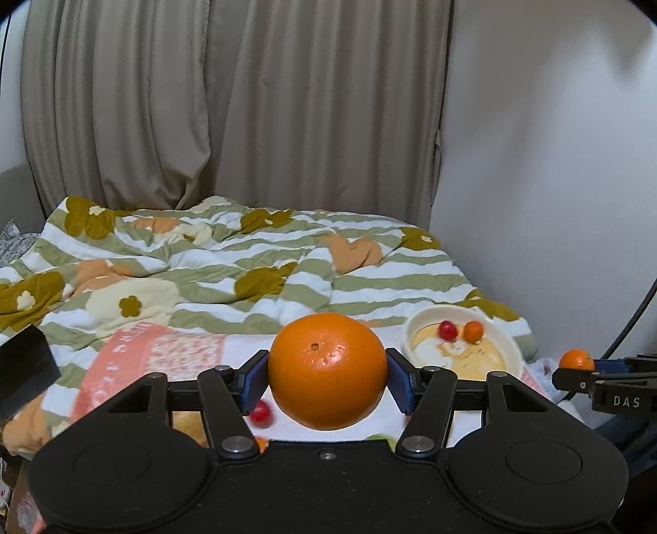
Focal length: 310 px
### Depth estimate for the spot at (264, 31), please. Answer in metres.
0.980 metres

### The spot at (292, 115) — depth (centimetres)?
125.7 centimetres

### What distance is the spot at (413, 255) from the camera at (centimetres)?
111.8 centimetres

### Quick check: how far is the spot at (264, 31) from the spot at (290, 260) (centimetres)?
104.8 centimetres

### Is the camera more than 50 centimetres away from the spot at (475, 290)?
yep

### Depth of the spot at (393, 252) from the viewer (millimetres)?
1124 millimetres

